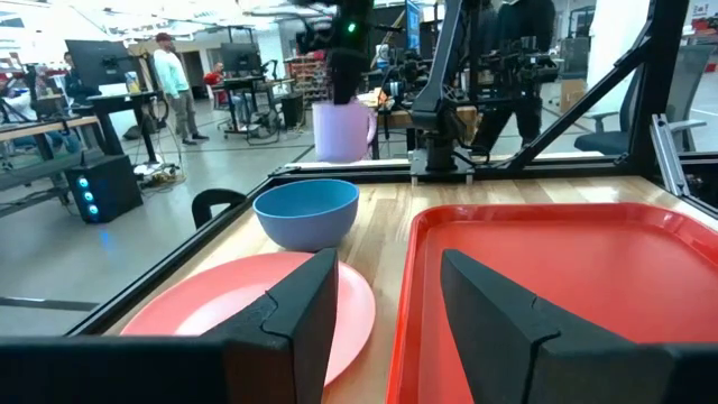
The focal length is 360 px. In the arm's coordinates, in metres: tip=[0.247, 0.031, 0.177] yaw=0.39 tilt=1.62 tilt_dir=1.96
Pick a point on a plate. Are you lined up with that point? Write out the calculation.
Plate: at (200, 302)
Going straight down, the gripper lands: below the image
Error right in the image ≈ -0.218 m
Error up in the image ≈ 0.270 m
Image right, in the arm's axes = (cos(yaw), sin(yaw)) = (cos(0.39), sin(0.39)) = (0.925, 0.380)
Image up, in the arm's axes = (-sin(yaw), cos(yaw)) = (-0.380, 0.925)
Move = error right · image right + error up · image up = -0.218 · (0.925, 0.380) + 0.270 · (-0.380, 0.925) = (-0.304, 0.167) m
Goal = tip + move = (0.247, 0.031) + (-0.304, 0.167) = (-0.057, 0.198) m
Distance to move = √((-0.304)² + 0.167²) = 0.347 m
Lined up (within 0.02 m)? 0.347 ≥ 0.02, so no
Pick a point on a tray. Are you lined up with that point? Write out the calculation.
Tray: at (617, 259)
Going straight down, the gripper lands: below the image
Error right in the image ≈ 0.273 m
Error up in the image ≈ 0.287 m
Image right, in the arm's axes = (cos(yaw), sin(yaw)) = (cos(0.39), sin(0.39)) = (0.925, 0.380)
Image up, in the arm's axes = (-sin(yaw), cos(yaw)) = (-0.380, 0.925)
Move = error right · image right + error up · image up = 0.273 · (0.925, 0.380) + 0.287 · (-0.380, 0.925) = (0.143, 0.369) m
Goal = tip + move = (0.247, 0.031) + (0.143, 0.369) = (0.390, 0.400) m
Distance to move = √(0.143² + 0.369²) = 0.396 m
Lined up (within 0.02 m)? 0.396 ≥ 0.02, so no
